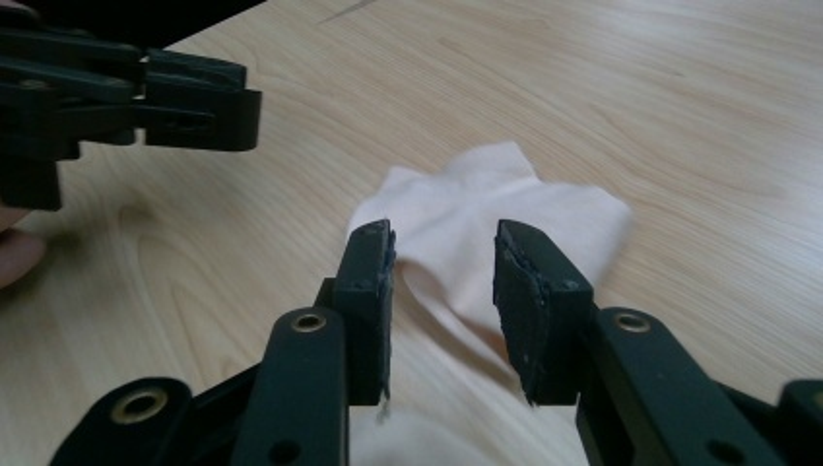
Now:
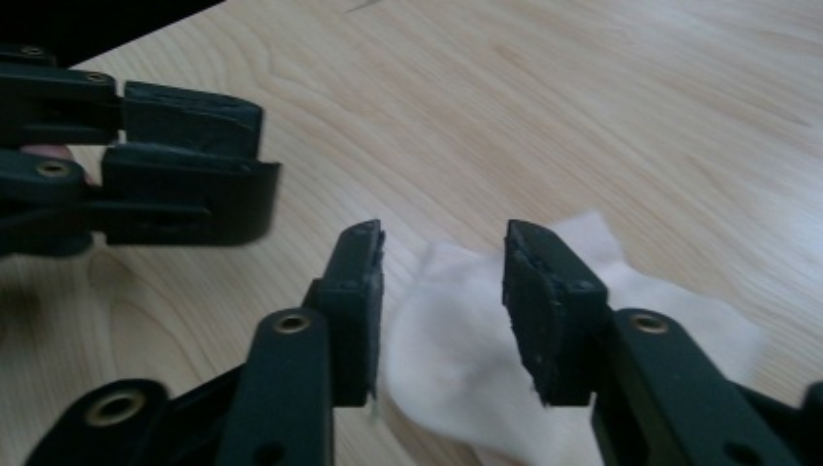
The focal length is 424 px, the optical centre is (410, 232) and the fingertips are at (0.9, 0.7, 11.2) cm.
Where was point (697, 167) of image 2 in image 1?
[596, 111]
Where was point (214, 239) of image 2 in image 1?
[217, 144]
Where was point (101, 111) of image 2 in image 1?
[130, 70]
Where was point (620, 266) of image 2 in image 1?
[531, 180]
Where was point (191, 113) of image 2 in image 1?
[195, 68]
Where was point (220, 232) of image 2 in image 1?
[221, 137]
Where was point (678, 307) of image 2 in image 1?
[564, 192]
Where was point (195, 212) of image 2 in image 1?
[205, 116]
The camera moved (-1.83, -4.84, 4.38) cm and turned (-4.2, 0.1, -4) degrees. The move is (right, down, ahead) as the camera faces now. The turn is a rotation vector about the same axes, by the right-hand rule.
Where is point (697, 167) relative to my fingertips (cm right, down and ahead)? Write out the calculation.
Match in image 1: (596, 111)
Lens distortion: small
With the camera's turn undone = (596, 111) rotated by (4.2, -0.1, 4) degrees = (609, 90)
Parallax in x = 609 - 697 = -88 px
Pixels from centre = 609 - 410 = 199 px
Depth = (focal length * move right - pixels from centre * move ahead) / parallax = (424 * (-1.83) - 199 * 4.38) / (-88) = (-775.92 - 871.62) / (-88) = -1647.54 / (-88) = 18.7 cm
Right of the camera: about 12.8 cm
Down from the camera: about -2.9 cm
Offset = (right, down, depth) - fingertips = (12.8, -2.9, 18.7) - (0.9, 0.7, 11.2) = (11.9, -3.6, 7.5) cm
Would the fingertips close on that exact spot? no
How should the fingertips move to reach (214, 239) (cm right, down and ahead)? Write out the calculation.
Match in image 1: (217, 144)
Lens distortion: small
With the camera's turn undone = (217, 144) rotated by (4.2, -0.1, 4) degrees = (220, 97)
Parallax in y = 97 - 239 = -142 px
Pixels from centre = 97 - 232 = -135 px
Depth = (focal length * move down - pixels from centre * move ahead) / parallax = (424 * (-4.84) - (-135) * 4.38) / (-142) = (-2052.16 - (-591.3)) / (-142) = -1460.86 / (-142) = 10.3 cm
Right of the camera = (x - centre x) * depth / focal length = (214 - 410) * 10.3 / 424 = -4.8 cm
Down from the camera = (y - centre y) * depth / focal length = (239 - 232) * 10.3 / 424 = 0.2 cm
Offset = (right, down, depth) - fingertips = (-4.8, 0.2, 10.3) - (0.9, 0.7, 11.2) = (-5.7, -0.5, -0.9) cm
Would the fingertips close on that exact spot? no
